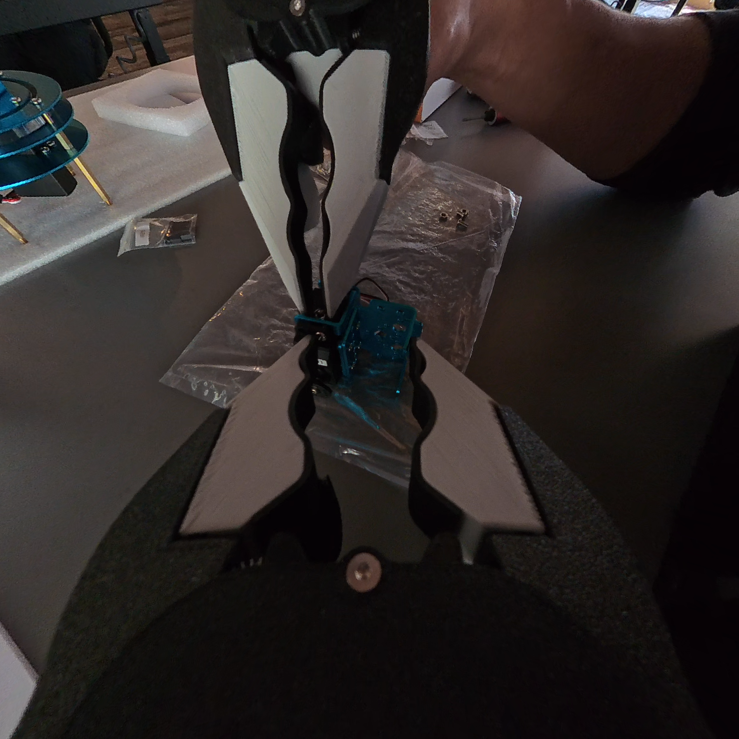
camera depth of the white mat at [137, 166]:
31.2 cm
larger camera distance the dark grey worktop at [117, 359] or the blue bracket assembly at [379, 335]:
the dark grey worktop
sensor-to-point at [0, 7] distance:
69.1 cm
